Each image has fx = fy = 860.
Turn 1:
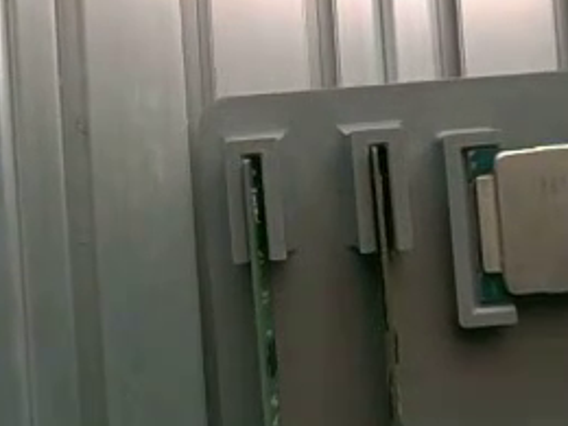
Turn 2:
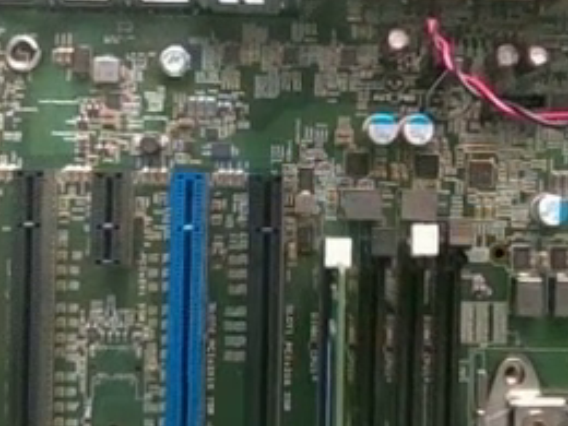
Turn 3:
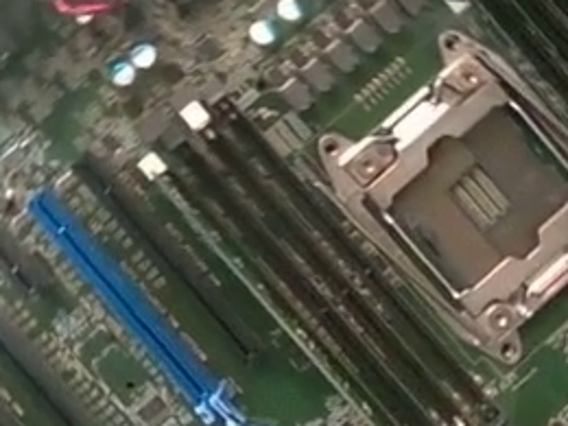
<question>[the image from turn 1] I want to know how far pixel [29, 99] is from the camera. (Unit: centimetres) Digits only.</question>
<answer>27.3</answer>
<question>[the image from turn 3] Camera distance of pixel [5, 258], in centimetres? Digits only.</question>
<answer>29.5</answer>
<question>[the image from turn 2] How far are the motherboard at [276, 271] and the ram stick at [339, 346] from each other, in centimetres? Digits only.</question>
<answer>3.0</answer>
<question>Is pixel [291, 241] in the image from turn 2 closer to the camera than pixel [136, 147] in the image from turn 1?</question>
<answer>yes</answer>
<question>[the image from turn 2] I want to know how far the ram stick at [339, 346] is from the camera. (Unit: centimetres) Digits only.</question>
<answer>20.9</answer>
